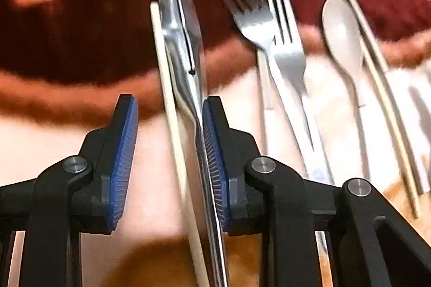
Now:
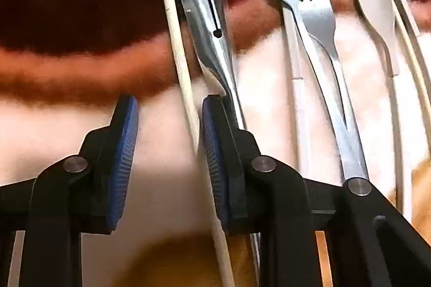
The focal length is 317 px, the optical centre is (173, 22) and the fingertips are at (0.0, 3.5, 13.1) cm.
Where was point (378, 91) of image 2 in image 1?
[345, 120]
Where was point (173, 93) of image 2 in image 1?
[160, 119]
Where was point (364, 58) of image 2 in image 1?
[333, 92]
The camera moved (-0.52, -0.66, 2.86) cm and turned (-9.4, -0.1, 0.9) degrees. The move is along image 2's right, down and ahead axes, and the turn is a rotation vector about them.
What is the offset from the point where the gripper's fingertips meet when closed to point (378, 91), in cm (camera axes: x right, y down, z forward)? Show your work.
In image 1: (345, 120)
Lens distortion: too large to triangulate
Depth ≈ 13.8 cm
Right of the camera ≈ 10.8 cm
Down from the camera ≈ 3.6 cm
From the fingertips = (right, down, depth) - fingertips = (10.8, 3.6, 13.8) - (0.0, 3.5, 13.1) = (10.8, 0.1, 0.7) cm
Between the fingers? no
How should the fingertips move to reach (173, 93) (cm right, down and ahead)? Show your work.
In image 1: (160, 119)
Lens distortion: small
With the camera's turn undone = (160, 119) rotated by (9.4, 0.1, -0.9) degrees = (162, 65)
Disparity in y = 65 - 93 = -28 px
Pixels from centre = 65 - 22 = 43 px
Depth = (focal length · move down - pixels from centre · move ahead) / disparity = (317 · (-0.66) - 43 · 2.86) / (-28) = (-209.22 - 122.98) / (-28) = -332.2 / (-28) = 11.9 cm
Right of the camera = (x - centre x) · depth / focal length = (173 - 173) · 11.9 / 317 = 0.0 cm
Down from the camera = (y - centre y) · depth / focal length = (93 - 22) · 11.9 / 317 = 2.7 cm
From the fingertips = (right, down, depth) - fingertips = (0.0, 2.7, 11.9) - (0.0, 3.5, 13.1) = (0.0, -0.8, -1.2) cm
Between the fingers? maybe
